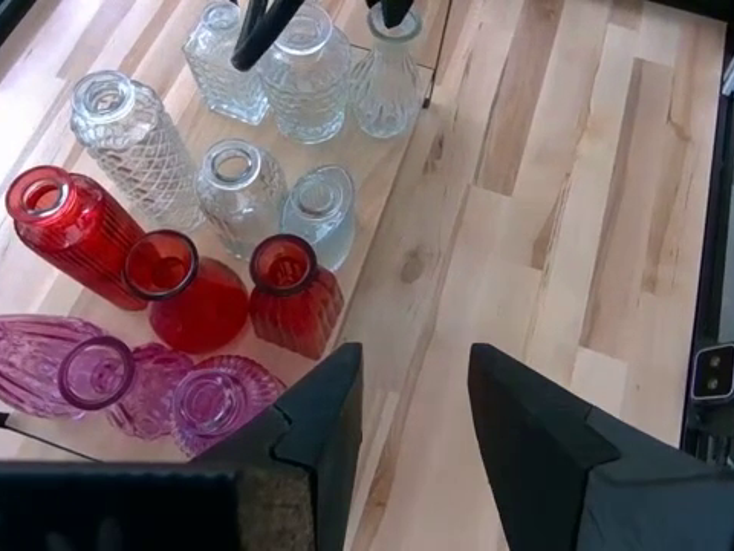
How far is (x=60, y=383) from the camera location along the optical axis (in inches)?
9.62

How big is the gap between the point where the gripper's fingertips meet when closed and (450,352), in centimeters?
31.5

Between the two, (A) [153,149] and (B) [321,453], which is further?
(A) [153,149]

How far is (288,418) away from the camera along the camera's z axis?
0.229 feet

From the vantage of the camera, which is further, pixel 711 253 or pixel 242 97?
pixel 711 253

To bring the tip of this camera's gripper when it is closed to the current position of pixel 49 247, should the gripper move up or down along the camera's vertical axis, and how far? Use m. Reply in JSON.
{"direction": "up", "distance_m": 0.035}

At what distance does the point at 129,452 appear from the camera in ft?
1.122

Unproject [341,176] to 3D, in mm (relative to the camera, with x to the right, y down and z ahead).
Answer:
(-17, -67, 339)

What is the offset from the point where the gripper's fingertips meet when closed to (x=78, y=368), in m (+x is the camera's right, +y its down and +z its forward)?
(-0.157, 0.026, 0.141)

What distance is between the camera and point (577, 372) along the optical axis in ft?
1.350

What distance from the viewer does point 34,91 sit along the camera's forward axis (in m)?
0.498

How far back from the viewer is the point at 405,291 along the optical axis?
1.423ft

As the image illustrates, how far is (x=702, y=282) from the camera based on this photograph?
44.1 cm

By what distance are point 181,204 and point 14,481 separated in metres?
0.354

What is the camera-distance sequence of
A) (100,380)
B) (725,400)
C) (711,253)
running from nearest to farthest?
1. (100,380)
2. (725,400)
3. (711,253)

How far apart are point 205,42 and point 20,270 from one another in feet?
0.834

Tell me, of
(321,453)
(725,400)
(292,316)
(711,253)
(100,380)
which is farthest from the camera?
(711,253)

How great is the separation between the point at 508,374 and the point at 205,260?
27.8cm

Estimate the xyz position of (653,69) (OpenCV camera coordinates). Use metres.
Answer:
(0.312, -0.224, 0.528)

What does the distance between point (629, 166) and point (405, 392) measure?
317 mm

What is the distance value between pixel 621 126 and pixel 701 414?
287 mm

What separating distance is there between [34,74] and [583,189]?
22.02 inches

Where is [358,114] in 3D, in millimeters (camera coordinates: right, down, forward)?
(-7, -138, 426)

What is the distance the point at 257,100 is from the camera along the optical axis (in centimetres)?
42.1

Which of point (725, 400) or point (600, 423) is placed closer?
point (600, 423)

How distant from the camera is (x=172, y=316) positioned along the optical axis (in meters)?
0.314

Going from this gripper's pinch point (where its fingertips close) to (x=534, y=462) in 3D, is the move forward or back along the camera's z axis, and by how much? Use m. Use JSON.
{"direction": "back", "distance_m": 0.037}
